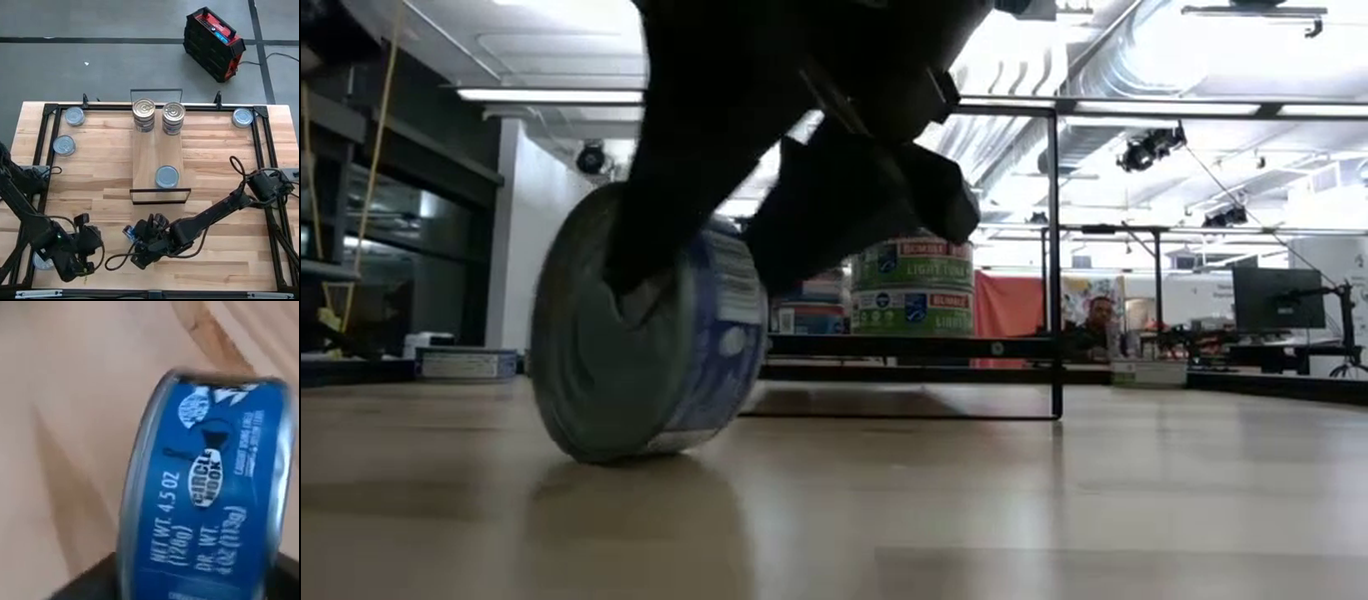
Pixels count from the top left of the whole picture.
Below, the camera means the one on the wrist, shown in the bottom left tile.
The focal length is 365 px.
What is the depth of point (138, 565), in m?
0.084
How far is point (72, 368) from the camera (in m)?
0.196
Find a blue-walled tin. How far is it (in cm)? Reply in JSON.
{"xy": [205, 514], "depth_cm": 8.1}
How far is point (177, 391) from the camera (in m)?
0.089
